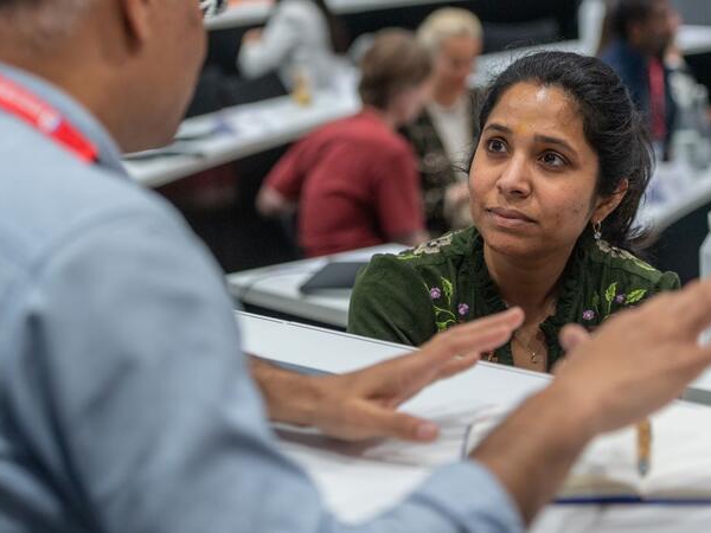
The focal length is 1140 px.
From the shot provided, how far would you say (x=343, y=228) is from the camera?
11.9ft

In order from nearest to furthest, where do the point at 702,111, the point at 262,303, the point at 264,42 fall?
the point at 262,303 < the point at 702,111 < the point at 264,42

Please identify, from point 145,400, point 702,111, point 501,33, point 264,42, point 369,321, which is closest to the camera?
point 145,400

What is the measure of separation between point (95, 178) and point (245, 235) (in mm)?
4247

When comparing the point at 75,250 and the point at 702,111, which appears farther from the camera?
the point at 702,111

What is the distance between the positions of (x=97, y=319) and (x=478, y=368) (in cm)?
63

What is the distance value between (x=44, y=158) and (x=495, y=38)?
6.88 meters

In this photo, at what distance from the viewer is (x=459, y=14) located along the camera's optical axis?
4.99 metres

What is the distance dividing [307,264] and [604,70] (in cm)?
135

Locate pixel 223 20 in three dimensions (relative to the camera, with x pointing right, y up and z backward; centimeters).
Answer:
(-73, 136, -632)

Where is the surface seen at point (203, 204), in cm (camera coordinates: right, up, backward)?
(-61, 25, -459)

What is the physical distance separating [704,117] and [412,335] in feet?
11.3

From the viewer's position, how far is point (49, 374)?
618mm

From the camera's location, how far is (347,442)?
1.03m

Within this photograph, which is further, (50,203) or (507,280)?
(507,280)

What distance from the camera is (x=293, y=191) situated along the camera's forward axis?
13.2 ft

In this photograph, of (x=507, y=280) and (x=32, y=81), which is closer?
(x=32, y=81)

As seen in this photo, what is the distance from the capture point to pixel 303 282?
2681 millimetres

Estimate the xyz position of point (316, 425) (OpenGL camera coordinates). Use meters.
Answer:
(-0.03, -0.14, -1.03)

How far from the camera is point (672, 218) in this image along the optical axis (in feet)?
11.9

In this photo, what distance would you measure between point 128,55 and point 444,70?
12.4ft

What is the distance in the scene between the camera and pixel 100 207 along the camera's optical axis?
2.09 ft

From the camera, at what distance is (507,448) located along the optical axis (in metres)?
0.76
